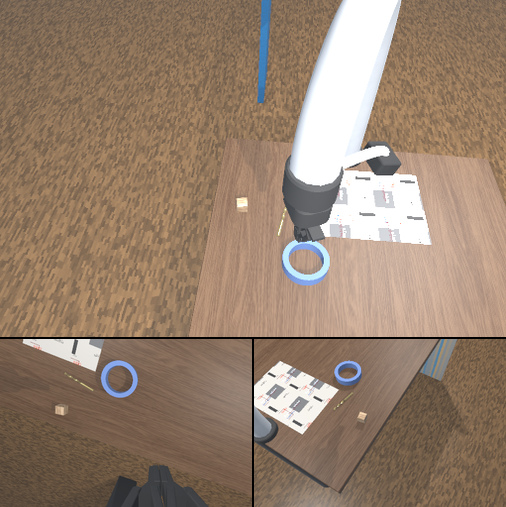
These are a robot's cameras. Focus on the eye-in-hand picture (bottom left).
Input: how do i move the hand so it points straight at the roll of tape, left/right and up/down
Answer in a sentence.
Output: Adjust 11.8 cm left and 6.2 cm up.
Input: Advance the TCP 60 cm along its approach direction: would it remain short of the drill bit? Yes or no?
Output: No
Input: What's the depth of the block in this frame? Answer in a sentence.
Output: I'd say 38.8 cm.
Input: Should the end effector go left or right so it's aligned with the block? Answer in a sentence.
Output: It's left for the block.
